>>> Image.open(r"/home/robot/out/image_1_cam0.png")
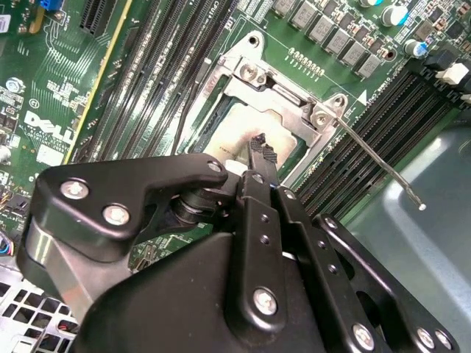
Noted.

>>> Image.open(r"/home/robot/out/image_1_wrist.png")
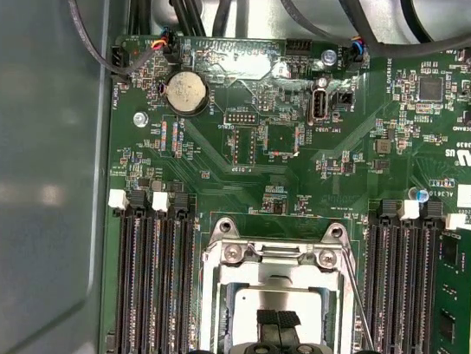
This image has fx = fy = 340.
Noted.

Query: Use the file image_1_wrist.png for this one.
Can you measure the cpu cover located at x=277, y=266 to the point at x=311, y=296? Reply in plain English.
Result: Best guess: 2.2cm.
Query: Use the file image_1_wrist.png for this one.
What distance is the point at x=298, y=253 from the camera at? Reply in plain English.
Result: Roughly 16.6cm.
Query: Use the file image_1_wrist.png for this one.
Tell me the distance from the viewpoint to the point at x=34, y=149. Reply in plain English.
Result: Close to 12.7cm.
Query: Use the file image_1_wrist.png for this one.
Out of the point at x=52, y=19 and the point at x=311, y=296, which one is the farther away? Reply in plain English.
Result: The point at x=311, y=296 is further.
